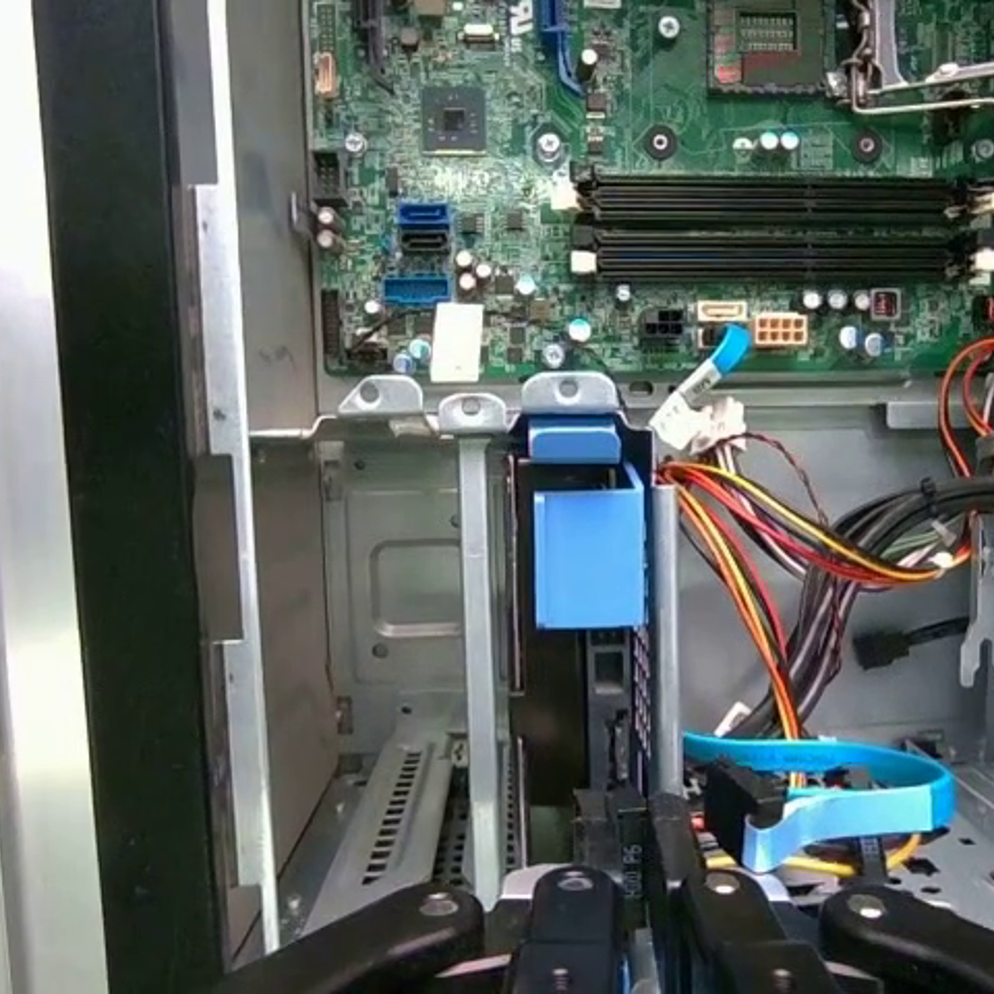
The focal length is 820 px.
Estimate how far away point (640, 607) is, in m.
0.156
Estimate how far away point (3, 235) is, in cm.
28.8
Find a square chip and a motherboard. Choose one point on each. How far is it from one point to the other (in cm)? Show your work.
Square chip: pixel (450, 108), depth ≈ 27.7 cm
Motherboard: pixel (556, 181), depth ≈ 28.2 cm
Difference across the image ≈ 4.3 cm
Depth difference = 28.2 - 27.7 = 0.5 cm
Distance = √(difference across the image² + depth difference²) = √(4.3² + 0.5²) = 4.3 cm
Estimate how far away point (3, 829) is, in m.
0.305
